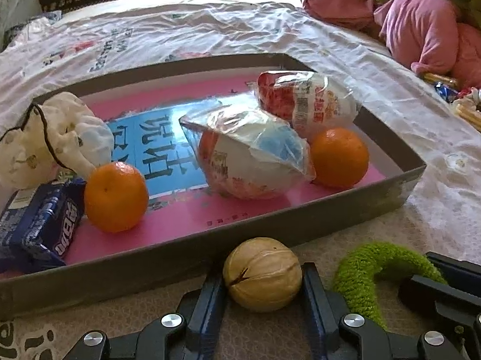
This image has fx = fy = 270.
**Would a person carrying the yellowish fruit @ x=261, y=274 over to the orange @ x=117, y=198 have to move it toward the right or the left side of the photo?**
left

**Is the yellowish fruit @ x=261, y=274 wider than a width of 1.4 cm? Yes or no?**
yes

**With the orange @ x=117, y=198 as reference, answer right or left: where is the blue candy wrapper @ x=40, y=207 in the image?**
left

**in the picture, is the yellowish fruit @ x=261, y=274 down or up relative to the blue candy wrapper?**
down

